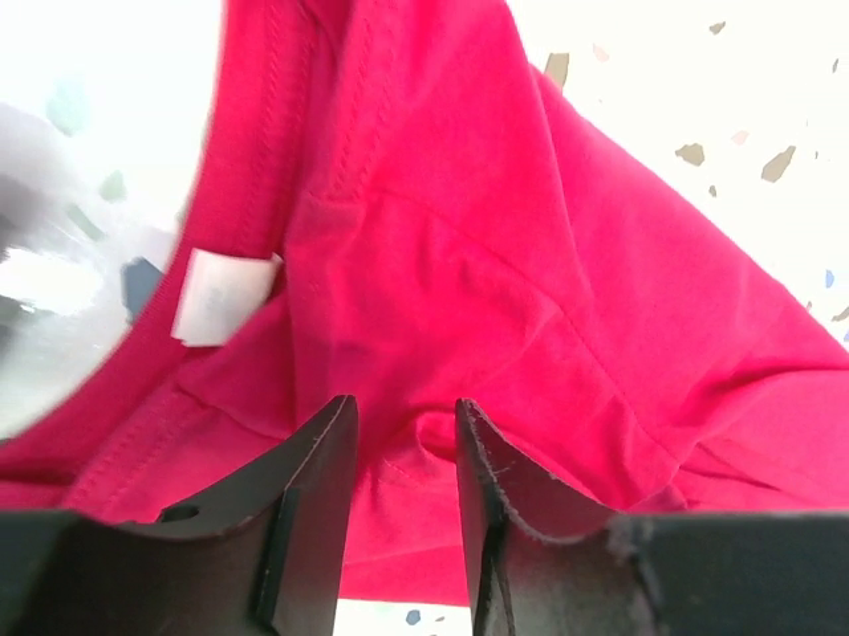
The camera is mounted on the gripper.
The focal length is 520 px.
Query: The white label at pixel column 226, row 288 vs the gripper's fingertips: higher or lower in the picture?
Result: Higher.
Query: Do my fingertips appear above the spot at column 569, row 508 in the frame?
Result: Yes.
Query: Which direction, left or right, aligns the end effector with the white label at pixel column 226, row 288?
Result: Left.
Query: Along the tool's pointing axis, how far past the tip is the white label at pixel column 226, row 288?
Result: 2.6 cm.
